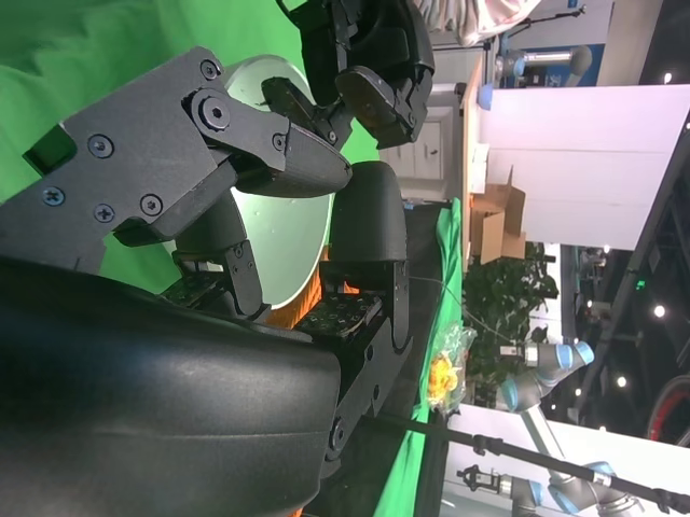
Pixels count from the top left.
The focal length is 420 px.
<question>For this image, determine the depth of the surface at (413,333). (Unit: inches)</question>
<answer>46.2 inches</answer>
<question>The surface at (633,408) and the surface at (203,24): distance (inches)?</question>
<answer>234.8 inches</answer>
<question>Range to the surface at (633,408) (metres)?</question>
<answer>4.815 metres</answer>
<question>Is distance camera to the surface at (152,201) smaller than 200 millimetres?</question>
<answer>yep</answer>
